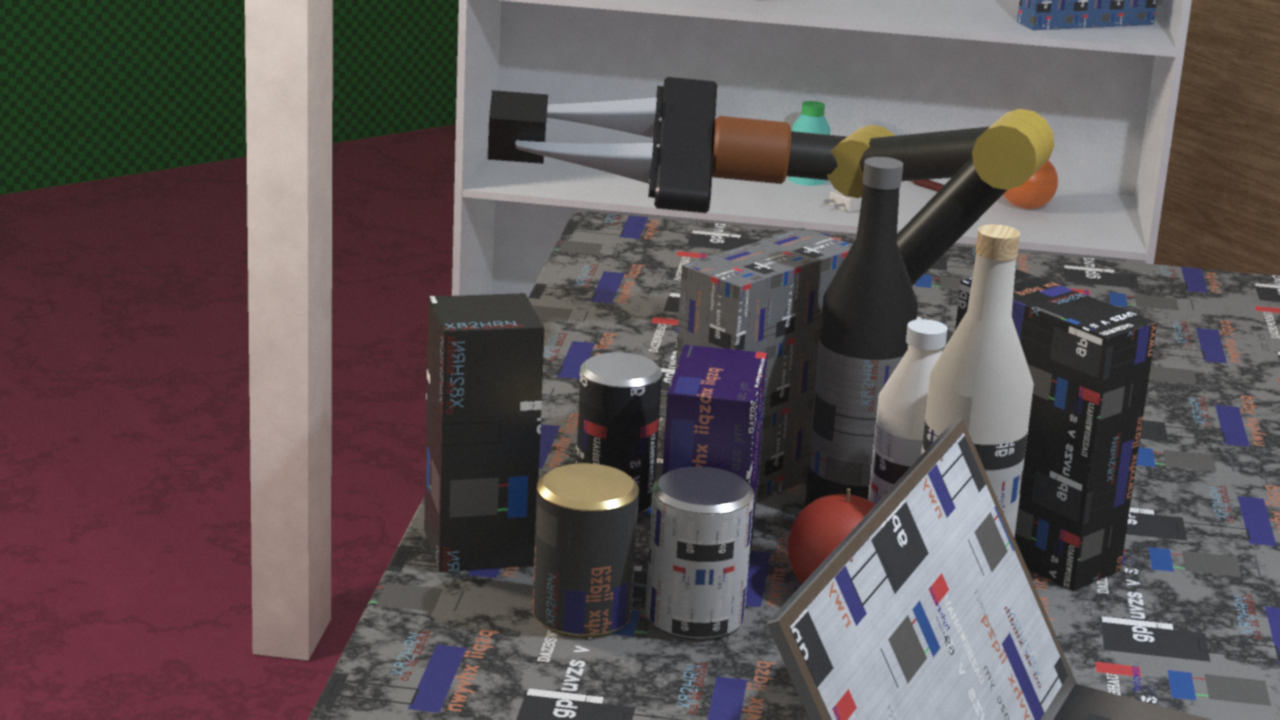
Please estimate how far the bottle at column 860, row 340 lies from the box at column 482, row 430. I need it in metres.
Best guess: 0.31 m.
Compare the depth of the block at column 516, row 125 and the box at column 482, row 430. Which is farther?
I'd go with the block.
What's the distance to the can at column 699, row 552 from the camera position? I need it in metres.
It's roughly 1.67 m from the lens.
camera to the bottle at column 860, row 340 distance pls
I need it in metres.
1.82 m.
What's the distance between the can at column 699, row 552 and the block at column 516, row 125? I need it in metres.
I'd say 0.54 m.
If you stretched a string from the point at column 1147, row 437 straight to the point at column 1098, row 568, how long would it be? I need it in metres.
That's roughly 0.31 m.
